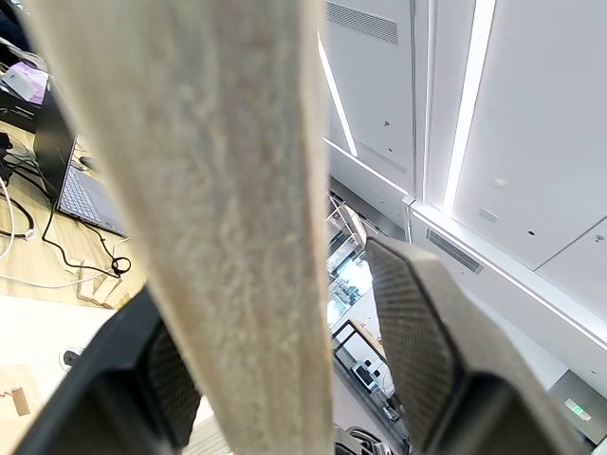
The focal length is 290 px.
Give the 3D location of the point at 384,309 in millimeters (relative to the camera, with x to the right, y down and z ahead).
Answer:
(24, 22, 83)

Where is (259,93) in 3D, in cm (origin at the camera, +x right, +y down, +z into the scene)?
(-0.6, -2.0, 4.1)

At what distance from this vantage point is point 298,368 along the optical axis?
0.06 m

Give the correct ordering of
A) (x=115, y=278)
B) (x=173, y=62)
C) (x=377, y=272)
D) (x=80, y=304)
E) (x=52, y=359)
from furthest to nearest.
(x=115, y=278) → (x=80, y=304) → (x=52, y=359) → (x=377, y=272) → (x=173, y=62)

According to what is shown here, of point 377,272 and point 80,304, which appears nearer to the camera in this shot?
point 377,272

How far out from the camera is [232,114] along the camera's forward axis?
0.131 feet

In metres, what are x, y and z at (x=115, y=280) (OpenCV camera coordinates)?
(-0.444, 0.108, 0.688)

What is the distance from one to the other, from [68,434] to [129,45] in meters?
0.06

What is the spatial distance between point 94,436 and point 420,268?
0.231 feet

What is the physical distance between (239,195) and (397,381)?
6.4 centimetres

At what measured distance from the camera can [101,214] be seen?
88.6cm

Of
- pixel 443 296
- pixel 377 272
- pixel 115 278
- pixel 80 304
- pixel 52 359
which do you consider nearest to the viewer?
pixel 443 296

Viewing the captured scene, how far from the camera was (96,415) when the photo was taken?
0.161ft

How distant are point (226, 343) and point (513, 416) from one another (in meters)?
0.05

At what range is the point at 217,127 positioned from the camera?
0.131ft

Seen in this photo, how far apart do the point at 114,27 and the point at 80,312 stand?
64.9 centimetres

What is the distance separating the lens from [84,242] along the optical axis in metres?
0.73

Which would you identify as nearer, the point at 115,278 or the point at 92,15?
the point at 92,15

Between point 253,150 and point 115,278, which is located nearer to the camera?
point 253,150

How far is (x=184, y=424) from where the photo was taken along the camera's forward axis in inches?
2.61

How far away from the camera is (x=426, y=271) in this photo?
0.215ft

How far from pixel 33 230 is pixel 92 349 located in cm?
77.4

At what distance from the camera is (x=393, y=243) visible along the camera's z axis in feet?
0.28
